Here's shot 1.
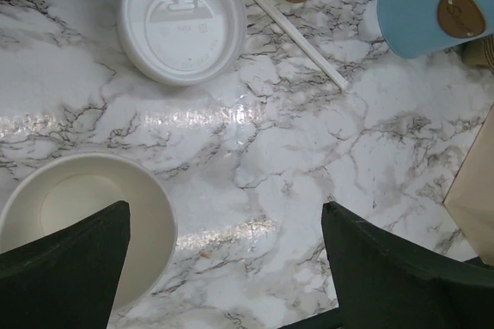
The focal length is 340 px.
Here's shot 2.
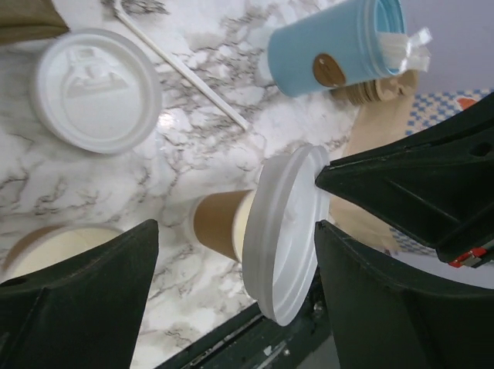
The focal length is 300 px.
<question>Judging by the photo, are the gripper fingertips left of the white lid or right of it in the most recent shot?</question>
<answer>right</answer>
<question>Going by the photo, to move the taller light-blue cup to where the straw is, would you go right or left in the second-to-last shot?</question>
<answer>left</answer>
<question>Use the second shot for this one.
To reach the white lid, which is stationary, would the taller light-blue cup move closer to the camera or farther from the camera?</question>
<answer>closer</answer>
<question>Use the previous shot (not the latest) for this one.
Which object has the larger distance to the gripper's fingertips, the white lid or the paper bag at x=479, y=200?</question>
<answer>the paper bag</answer>
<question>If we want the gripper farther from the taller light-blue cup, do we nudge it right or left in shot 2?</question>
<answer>left</answer>
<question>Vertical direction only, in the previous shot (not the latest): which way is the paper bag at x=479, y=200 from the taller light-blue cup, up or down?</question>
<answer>down</answer>
